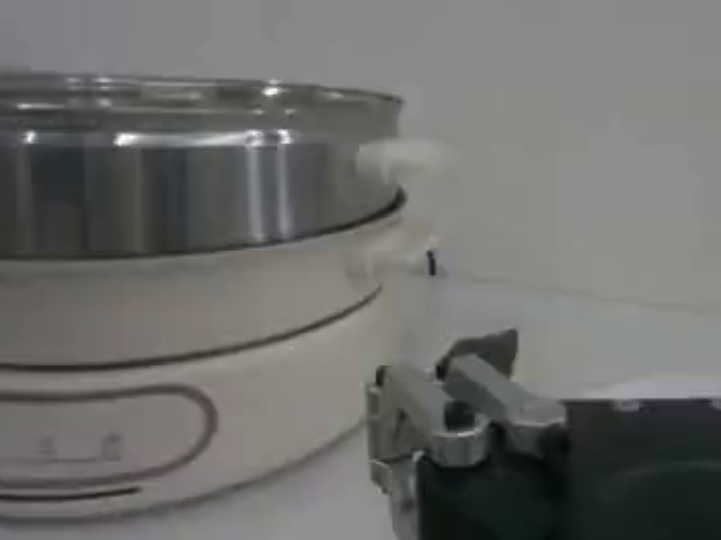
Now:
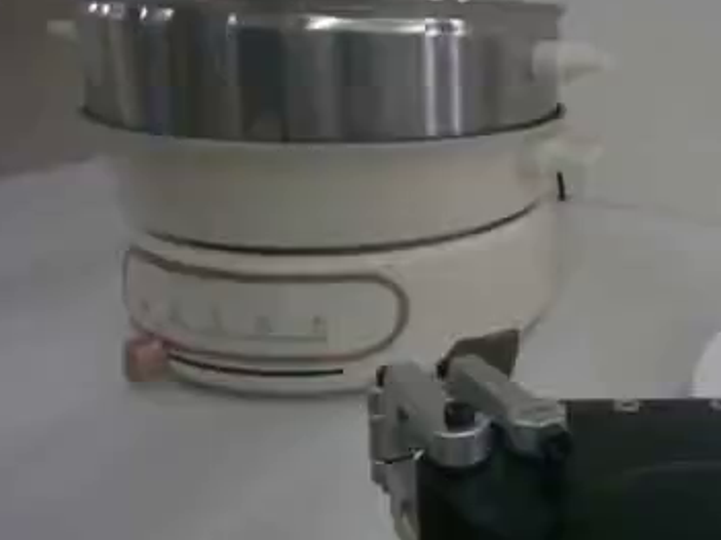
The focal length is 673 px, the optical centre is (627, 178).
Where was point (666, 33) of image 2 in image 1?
[533, 119]
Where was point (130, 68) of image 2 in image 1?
out of view
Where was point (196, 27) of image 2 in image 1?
out of view
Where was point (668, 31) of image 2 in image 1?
[535, 117]
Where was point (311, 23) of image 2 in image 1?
[117, 140]
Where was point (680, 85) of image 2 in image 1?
[547, 168]
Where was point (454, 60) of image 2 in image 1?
[281, 168]
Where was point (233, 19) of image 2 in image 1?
[29, 138]
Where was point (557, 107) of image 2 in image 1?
[397, 206]
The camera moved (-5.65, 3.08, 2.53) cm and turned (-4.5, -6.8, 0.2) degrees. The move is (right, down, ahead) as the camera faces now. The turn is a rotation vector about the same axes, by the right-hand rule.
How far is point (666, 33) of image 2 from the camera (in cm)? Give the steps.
Same point in image 1: (533, 119)
Lens distortion: small
With the camera's turn undone = (533, 119) rotated by (4.5, 6.8, -0.2) degrees = (613, 66)
Shift in x = 613 - 666 = -53 px
Pixels from centre = 613 - 627 = -14 px
Depth = (focal length * move right - pixels from centre * move ahead) / shift = (673 * (-5.65) - (-14) * 2.53) / (-53) = (-3802.45 - (-35.42)) / (-53) = -3767.03 / (-53) = 71.1 cm
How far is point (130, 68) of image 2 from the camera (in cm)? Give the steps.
Same point in image 1: out of view, so can't triangulate
Depth by eye ~ 32.7 cm
